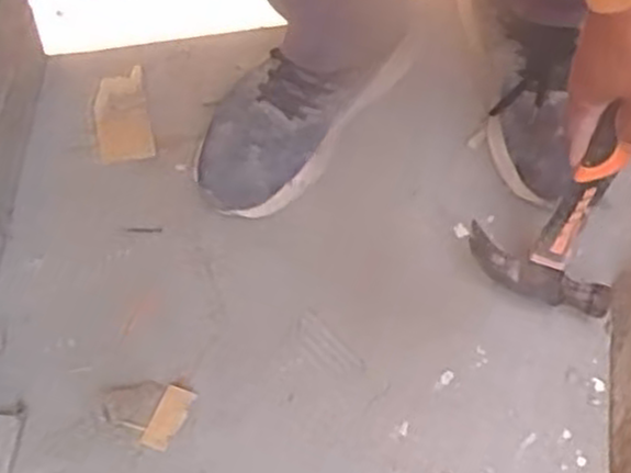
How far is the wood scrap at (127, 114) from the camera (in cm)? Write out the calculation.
Endpoints: (113, 77), (128, 161)
Actual size: about 8.6 cm
Size in pixels = sqrt((128 - 113)^2 + (161 - 77)^2) = 85 px
Focal length: about 850 px
Depth = focal length * actual size / size in pixels = 850 * 8.6 / 85 = 86.0 cm
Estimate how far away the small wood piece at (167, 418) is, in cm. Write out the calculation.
Endpoints: (184, 387), (150, 449)
Actual size: about 5.6 cm
Size in pixels = sqrt((184 - 150)^2 + (449 - 387)^2) = 71 px
Depth = focal length * actual size / size in pixels = 850 * 5.6 / 71 = 67.0 cm
